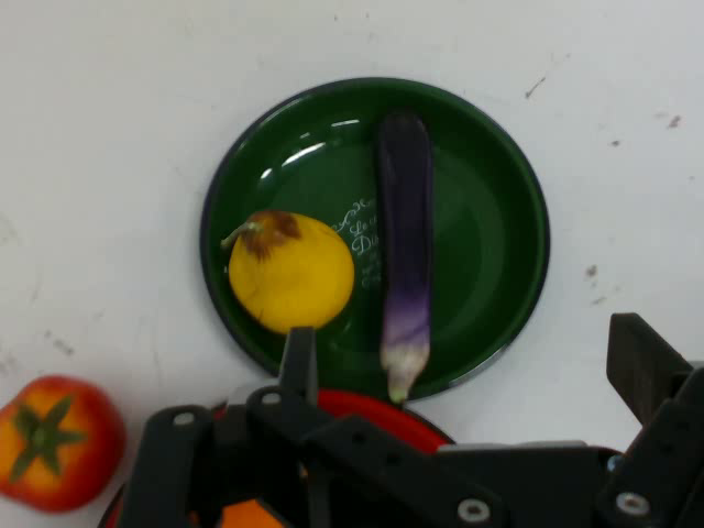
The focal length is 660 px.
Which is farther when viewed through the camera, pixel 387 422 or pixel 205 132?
pixel 205 132

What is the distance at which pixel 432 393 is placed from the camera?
1.276 feet

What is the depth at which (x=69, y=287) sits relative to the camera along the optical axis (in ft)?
1.458

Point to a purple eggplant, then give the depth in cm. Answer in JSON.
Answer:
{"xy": [405, 254], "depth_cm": 40.9}

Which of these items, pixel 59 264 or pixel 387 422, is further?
pixel 59 264

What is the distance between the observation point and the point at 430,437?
36.6 centimetres

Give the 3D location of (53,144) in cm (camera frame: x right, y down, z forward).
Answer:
(-21.5, -8.5, 48.3)

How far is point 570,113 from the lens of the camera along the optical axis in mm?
482

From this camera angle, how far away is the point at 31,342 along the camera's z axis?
0.432 meters

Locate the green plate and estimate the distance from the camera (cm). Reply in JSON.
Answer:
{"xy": [495, 241], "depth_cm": 44.2}

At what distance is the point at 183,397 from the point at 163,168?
0.539ft

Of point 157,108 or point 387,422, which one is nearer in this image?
point 387,422

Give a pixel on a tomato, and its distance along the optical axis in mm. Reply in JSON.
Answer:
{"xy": [53, 440], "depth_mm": 351}

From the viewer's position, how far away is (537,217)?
42.3 centimetres

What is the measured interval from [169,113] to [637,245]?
0.340 meters

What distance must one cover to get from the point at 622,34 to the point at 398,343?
0.305m

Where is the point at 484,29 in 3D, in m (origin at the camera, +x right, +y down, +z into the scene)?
(0.100, -0.178, 0.508)

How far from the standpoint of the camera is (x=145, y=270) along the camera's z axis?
448 millimetres

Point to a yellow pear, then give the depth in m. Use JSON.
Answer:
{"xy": [292, 273], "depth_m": 0.369}

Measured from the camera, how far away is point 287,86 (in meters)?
0.496

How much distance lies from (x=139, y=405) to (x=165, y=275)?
0.086 meters
